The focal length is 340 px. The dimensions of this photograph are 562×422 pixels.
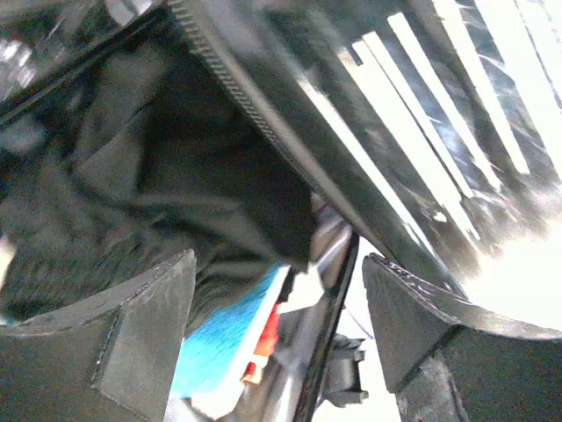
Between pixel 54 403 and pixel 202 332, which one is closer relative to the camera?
pixel 54 403

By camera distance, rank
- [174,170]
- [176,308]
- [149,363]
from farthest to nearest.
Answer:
[174,170], [176,308], [149,363]

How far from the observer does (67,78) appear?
256 millimetres

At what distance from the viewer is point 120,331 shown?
0.08m

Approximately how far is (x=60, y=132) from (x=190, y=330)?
0.18 metres

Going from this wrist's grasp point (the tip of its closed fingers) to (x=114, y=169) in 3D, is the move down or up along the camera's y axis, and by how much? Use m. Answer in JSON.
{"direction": "up", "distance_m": 0.051}

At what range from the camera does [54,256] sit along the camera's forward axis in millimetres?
225

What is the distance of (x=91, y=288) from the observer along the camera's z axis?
0.735 feet

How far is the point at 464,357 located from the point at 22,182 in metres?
0.28

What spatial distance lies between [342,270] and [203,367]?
0.27m

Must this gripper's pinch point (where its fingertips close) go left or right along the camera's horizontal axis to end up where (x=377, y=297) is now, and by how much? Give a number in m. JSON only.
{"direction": "right", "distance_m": 0.037}

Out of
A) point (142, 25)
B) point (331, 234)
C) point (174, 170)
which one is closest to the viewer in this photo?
point (174, 170)

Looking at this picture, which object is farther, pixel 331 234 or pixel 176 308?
pixel 331 234

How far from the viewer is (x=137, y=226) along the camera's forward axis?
239 millimetres

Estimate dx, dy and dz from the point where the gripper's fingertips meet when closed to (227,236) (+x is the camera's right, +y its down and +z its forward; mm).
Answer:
(-42, -2, 127)

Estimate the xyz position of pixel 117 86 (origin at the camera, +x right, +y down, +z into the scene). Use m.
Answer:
(-0.129, -0.100, 0.265)

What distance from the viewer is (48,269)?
222 millimetres

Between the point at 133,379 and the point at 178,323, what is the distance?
0.04 metres

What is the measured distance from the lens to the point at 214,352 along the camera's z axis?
281 millimetres

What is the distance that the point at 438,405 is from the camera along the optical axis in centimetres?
7.8

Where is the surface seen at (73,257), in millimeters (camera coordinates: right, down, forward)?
(-140, 29, 227)

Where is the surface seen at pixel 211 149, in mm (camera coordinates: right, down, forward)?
(-62, -56, 297)

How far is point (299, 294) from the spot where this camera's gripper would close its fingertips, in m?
0.34

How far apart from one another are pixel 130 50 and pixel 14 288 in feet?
0.66

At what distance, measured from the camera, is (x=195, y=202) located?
0.860ft

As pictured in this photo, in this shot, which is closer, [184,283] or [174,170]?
[184,283]

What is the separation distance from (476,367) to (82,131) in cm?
28.0
